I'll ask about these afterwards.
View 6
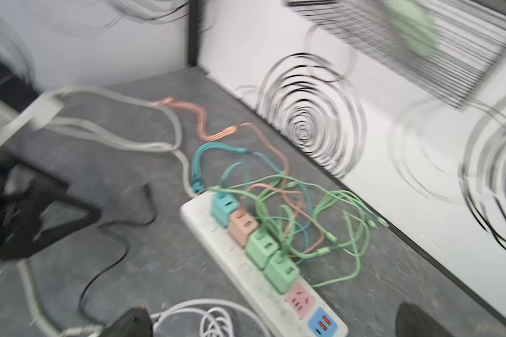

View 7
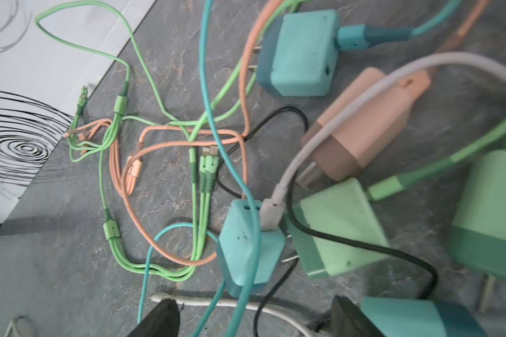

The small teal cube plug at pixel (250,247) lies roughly 3.1 centimetres from the fingertips.
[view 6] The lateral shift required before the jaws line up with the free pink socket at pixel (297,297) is 3.9 centimetres right.
